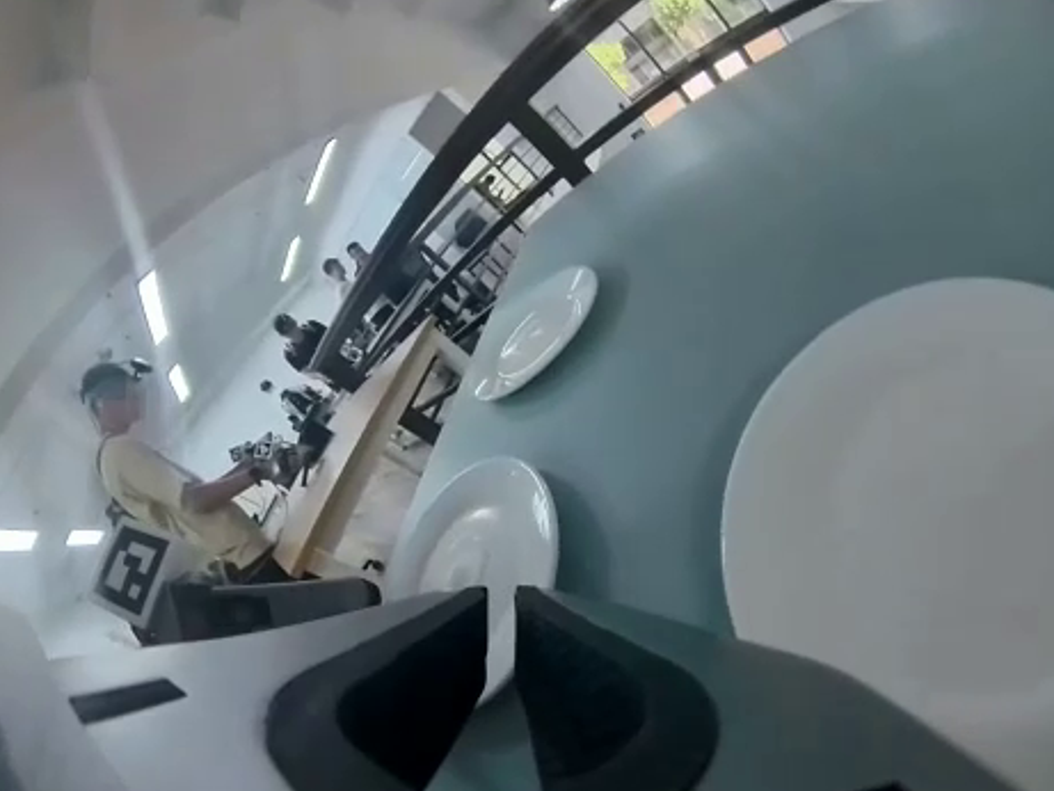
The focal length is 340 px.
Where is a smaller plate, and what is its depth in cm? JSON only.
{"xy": [538, 323], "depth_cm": 31.2}
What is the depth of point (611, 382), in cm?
19.9
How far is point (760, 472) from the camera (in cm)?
9.8
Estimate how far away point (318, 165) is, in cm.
382.2
